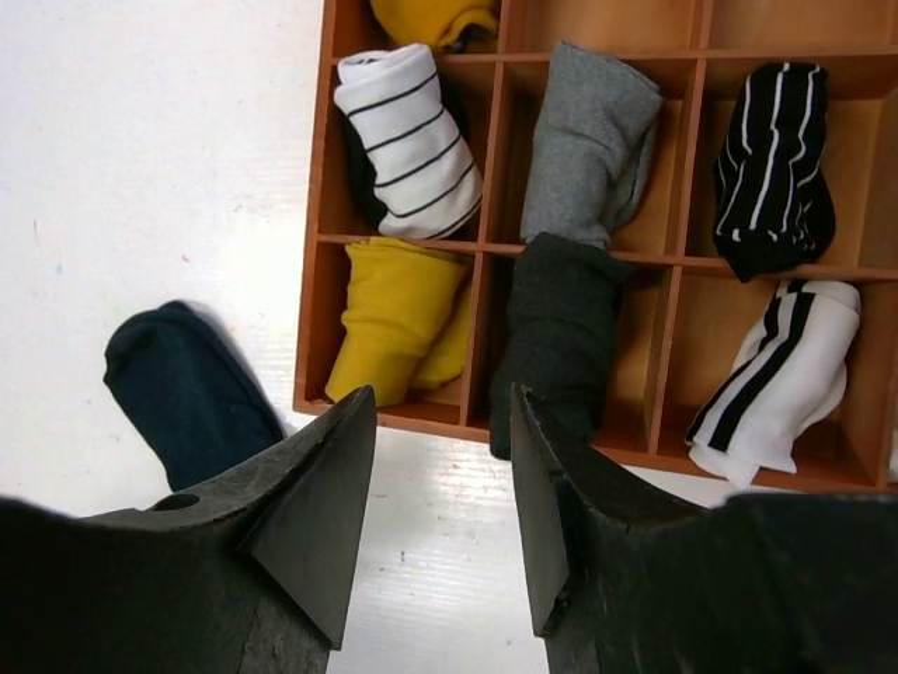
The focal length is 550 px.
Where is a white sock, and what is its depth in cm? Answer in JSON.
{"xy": [428, 186], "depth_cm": 25.7}
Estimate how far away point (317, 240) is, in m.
0.268
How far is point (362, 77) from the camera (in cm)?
23.5
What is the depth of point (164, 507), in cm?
7.3
